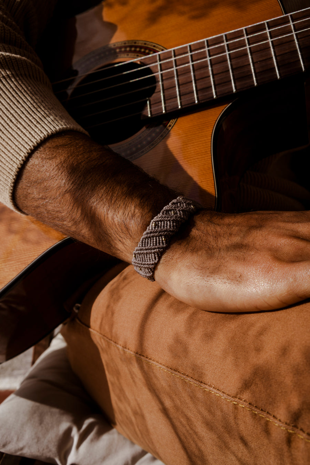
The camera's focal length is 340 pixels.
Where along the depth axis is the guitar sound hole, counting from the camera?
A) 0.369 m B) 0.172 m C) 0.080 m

A)

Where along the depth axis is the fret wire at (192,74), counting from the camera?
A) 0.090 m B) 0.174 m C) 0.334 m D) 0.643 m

C)

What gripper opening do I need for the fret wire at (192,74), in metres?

0.002 m.

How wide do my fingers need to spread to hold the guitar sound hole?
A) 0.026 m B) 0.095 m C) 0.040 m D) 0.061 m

B)

